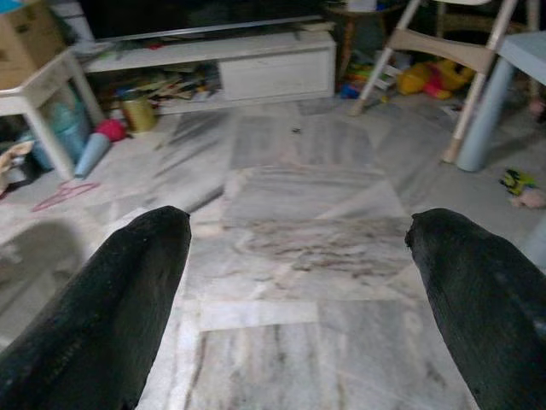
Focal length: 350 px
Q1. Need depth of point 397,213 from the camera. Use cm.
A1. 112.8 centimetres

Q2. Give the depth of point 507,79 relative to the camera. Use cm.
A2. 105.5 centimetres

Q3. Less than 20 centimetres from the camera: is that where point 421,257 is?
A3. yes

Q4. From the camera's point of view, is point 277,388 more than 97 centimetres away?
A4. no

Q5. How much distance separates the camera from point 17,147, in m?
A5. 1.368 metres

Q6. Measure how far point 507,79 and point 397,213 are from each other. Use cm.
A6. 51.6 centimetres

